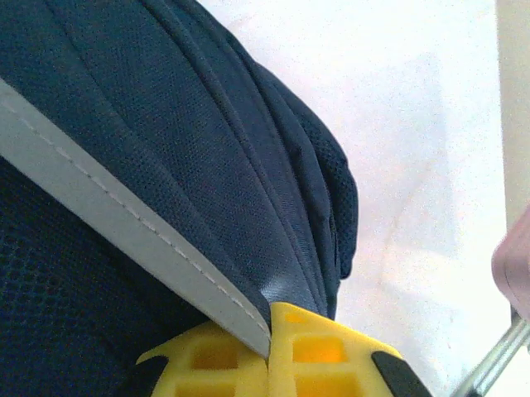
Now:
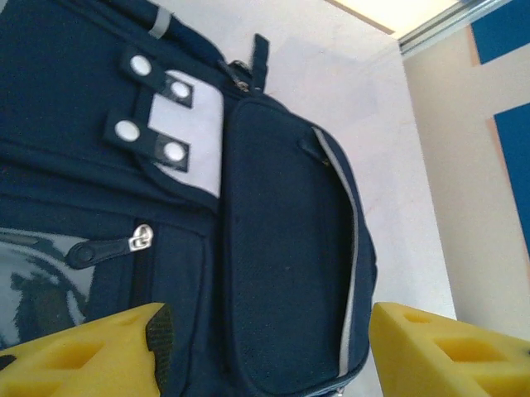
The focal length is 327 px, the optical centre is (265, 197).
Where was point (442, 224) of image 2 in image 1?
[506, 164]
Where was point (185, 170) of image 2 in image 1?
out of view
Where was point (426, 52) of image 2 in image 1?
out of view
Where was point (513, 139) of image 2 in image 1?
out of view
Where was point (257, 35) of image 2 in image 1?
out of view
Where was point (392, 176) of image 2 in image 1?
[451, 123]
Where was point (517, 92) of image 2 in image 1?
out of view
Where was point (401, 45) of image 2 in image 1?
out of view
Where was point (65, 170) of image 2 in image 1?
out of view
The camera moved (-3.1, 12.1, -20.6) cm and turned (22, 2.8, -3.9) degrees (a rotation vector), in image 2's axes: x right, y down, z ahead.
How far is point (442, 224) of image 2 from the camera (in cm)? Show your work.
Match in image 1: (506, 164)
Lens distortion: small
Corrected for the turn = (506, 164) rotated by (-22, -2.8, 3.9) degrees = (490, 308)
Parallax in y = 308 - 224 = 84 px
Pixels from centre = 308 - 197 = 111 px
Depth = (focal length · move down - pixels from centre · move ahead) / parallax = (327 · 12.1 - 111 · (-20.6)) / 84 = (3956.7 - (-2286.6)) / 84 = 6243.3 / 84 = 74.3 cm
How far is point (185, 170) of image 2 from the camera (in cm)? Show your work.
Match in image 1: out of view, so can't triangulate
Depth by eye ≈ 22.3 cm
